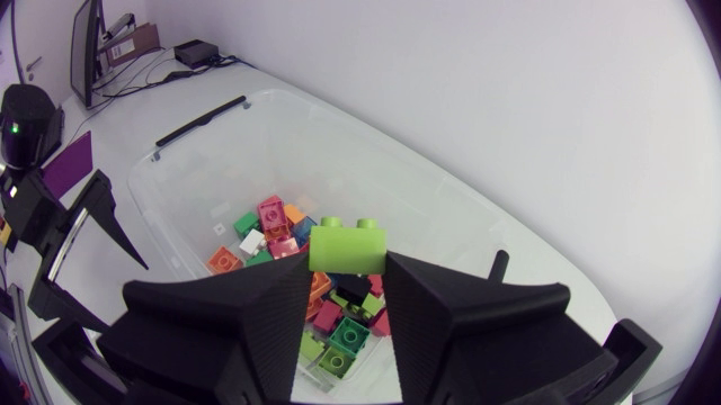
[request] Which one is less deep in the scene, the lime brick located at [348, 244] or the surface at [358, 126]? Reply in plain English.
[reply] The closer one is the lime brick located at [348, 244].
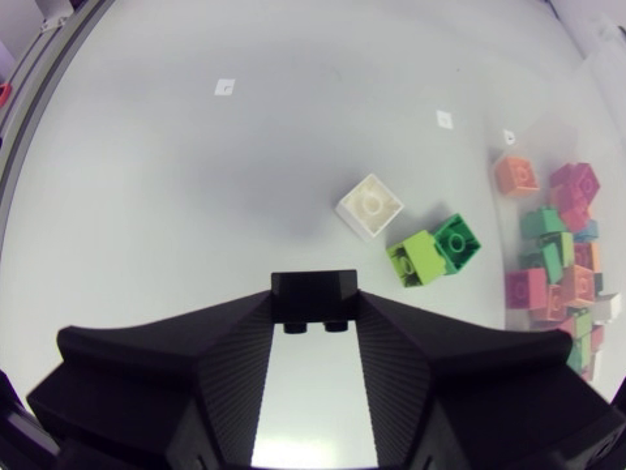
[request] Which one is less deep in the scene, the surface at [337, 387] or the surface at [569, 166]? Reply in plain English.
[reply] The closer one is the surface at [569, 166].
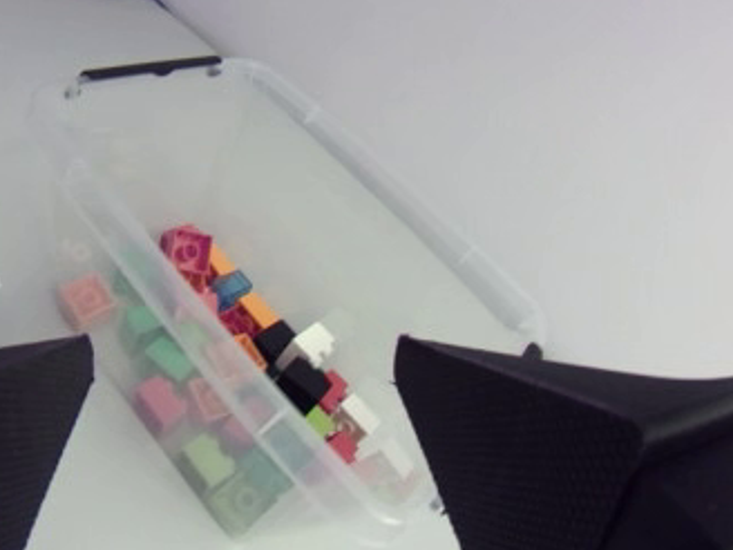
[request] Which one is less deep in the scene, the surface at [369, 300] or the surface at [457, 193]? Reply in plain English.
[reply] The closer one is the surface at [369, 300].
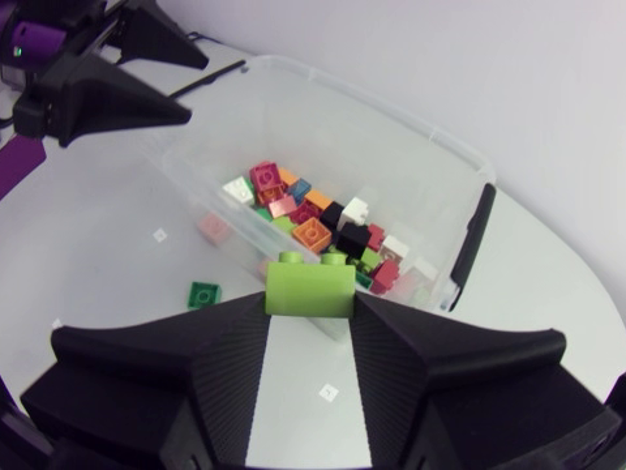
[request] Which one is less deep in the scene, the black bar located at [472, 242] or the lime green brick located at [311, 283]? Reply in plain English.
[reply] The closer one is the lime green brick.
